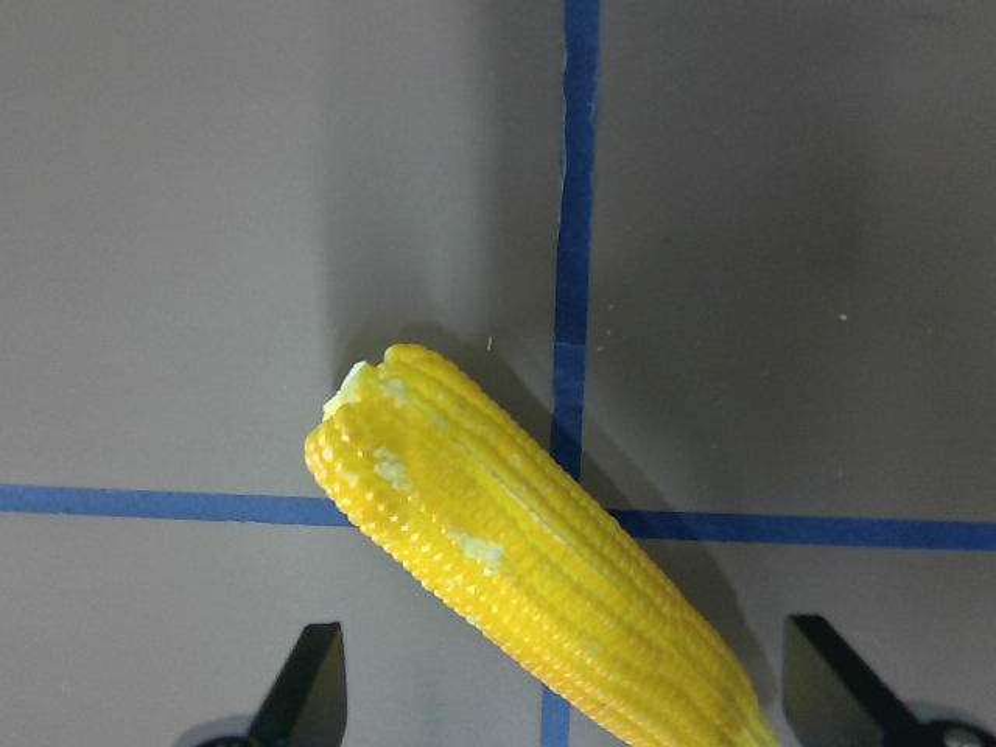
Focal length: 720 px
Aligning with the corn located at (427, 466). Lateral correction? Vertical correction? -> left: 1.3 inches, up: 1.2 inches
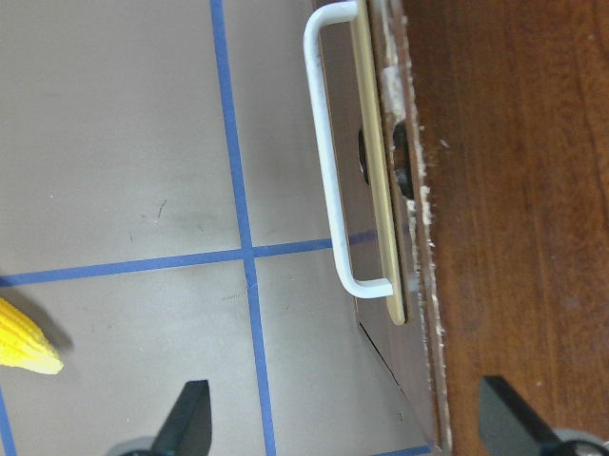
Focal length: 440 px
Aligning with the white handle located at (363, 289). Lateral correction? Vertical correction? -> right: 0.8 inches, up: 0.4 inches
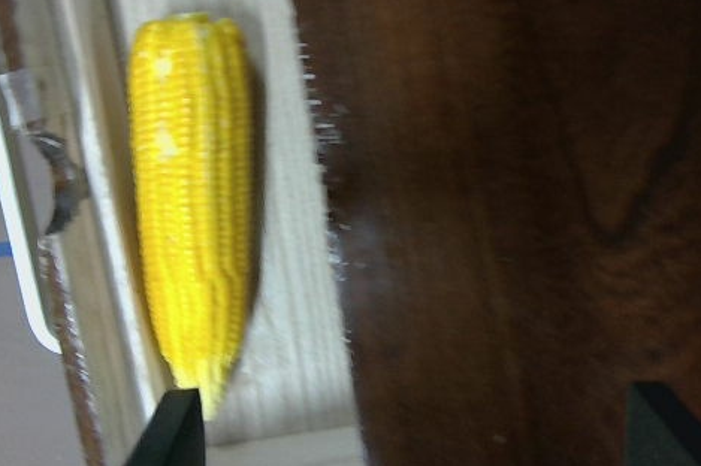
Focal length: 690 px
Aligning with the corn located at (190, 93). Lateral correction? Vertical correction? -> left: 3.2 inches, up: 2.6 inches
